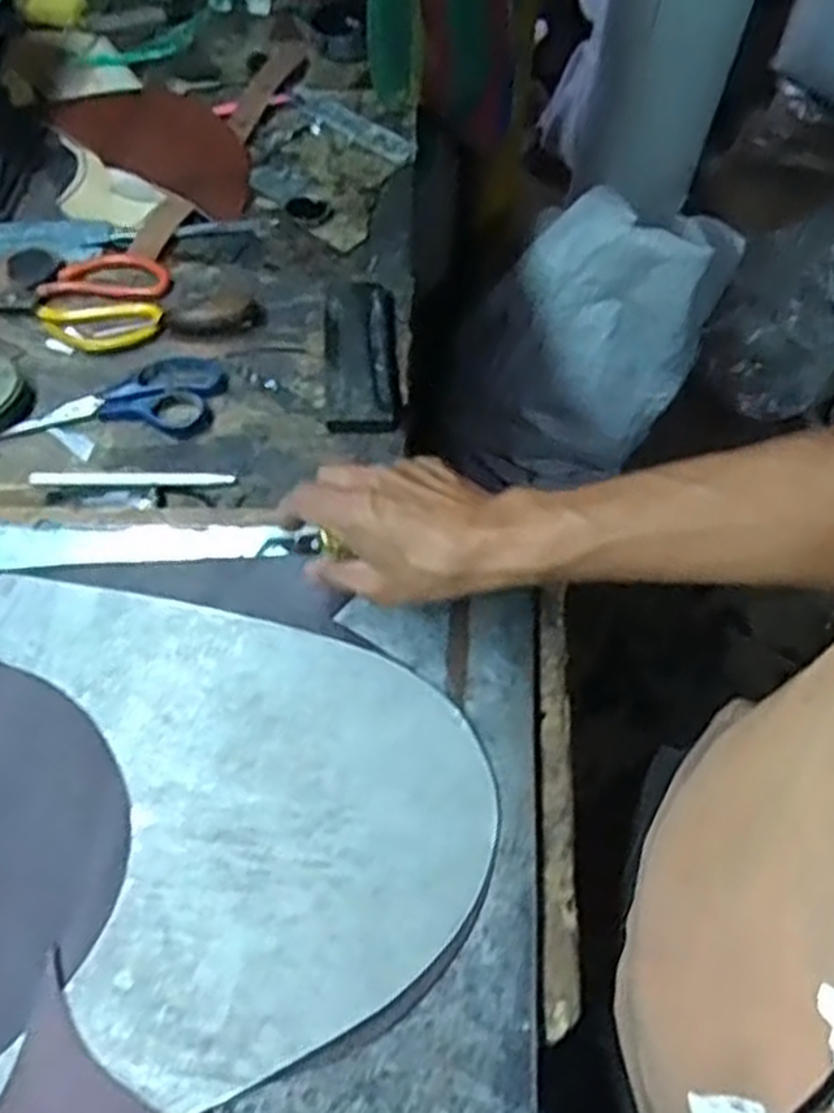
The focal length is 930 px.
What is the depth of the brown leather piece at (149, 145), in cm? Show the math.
Opposite edges: (51, 107), (247, 205)
Actual size across the view ≈ 21.5 cm
Size in the image = √((247 − 51)² + (205 − 107)²) = 219 px
Distance = focal length × actual size / size in the image = 930 × 21.5 / 219 = 91.3 cm
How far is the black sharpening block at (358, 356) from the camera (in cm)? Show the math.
Opposite edges: (361, 280), (363, 433)
Actual size across the view ≈ 12.2 cm
Size in the image = √((363 − 361)² + (433 − 280)²) = 153 px
Distance = focal length × actual size / size in the image = 930 × 12.2 / 153 = 74.2 cm
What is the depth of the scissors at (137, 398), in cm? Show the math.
Opposite edges: (12, 425), (203, 431)
Actual size across the view ≈ 14.5 cm
Size in the image = √((203 − 12)² + (431 − 425)²) = 191 px
Distance = focal length × actual size / size in the image = 930 × 14.5 / 191 = 70.6 cm
